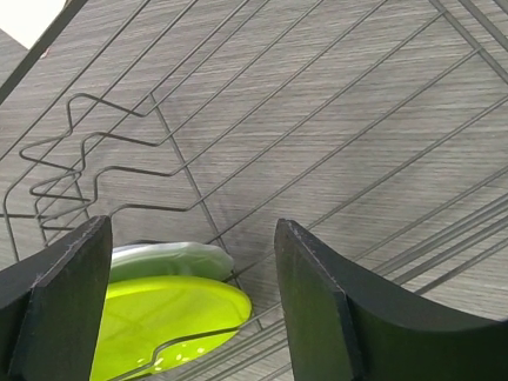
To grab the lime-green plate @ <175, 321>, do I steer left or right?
left
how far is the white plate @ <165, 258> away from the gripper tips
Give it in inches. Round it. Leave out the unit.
4
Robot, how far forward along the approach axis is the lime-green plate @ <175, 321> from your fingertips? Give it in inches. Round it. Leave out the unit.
1
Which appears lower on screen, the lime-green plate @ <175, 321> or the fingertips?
the lime-green plate @ <175, 321>
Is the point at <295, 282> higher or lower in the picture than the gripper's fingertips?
lower
